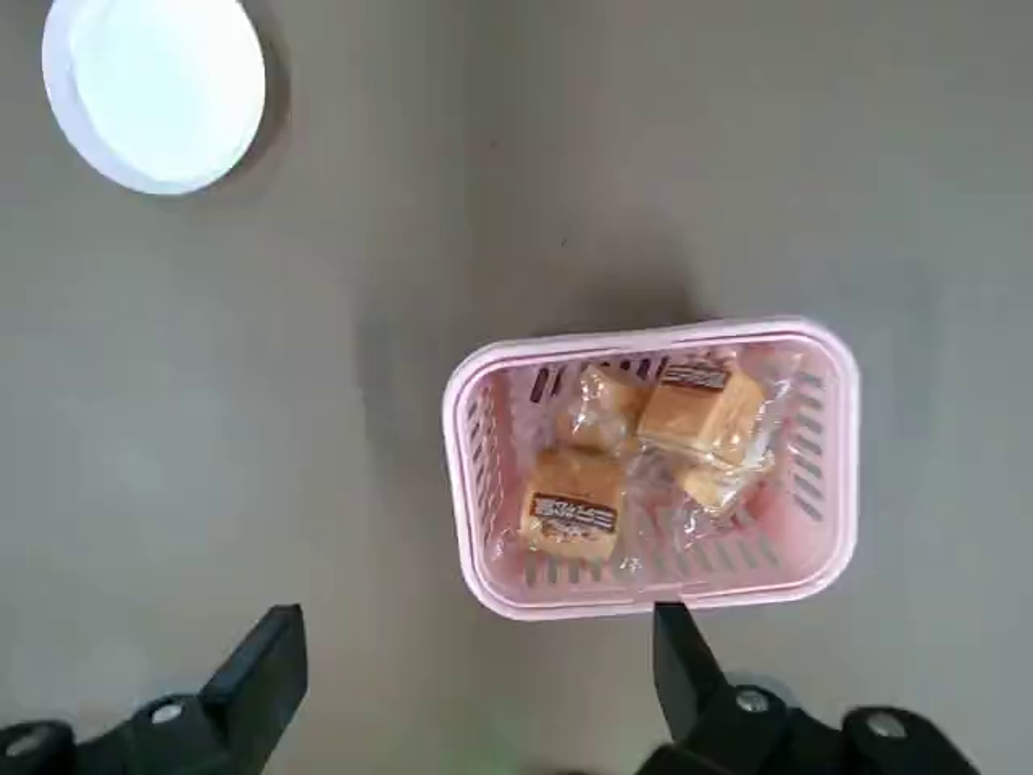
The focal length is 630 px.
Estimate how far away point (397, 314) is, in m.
0.558
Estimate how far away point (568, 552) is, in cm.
46.2
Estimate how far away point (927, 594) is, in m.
0.592
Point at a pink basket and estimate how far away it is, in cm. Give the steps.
Location: (791, 548)
Edges: (453, 486), (855, 452)
Span in pixels = √((855 - 453)² + (486 - 452)²) = 403 px
Real span ≈ 27.8 cm
Depth = focal length × real span / span in pixels = 630 × 27.8 / 403 = 43.5 cm
